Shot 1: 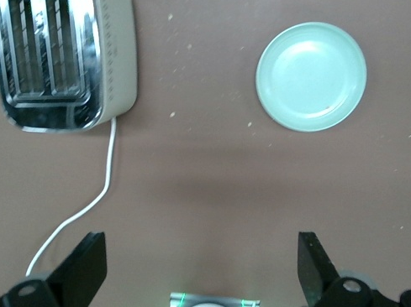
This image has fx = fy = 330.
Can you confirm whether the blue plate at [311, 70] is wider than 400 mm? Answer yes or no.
no
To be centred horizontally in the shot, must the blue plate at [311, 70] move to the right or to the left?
left
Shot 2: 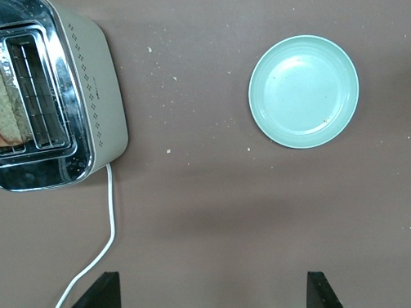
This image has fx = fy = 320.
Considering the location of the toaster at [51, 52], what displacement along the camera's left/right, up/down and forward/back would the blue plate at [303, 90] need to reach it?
left by 349 mm, up by 5 mm, back by 193 mm
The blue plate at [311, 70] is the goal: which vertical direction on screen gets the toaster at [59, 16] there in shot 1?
down
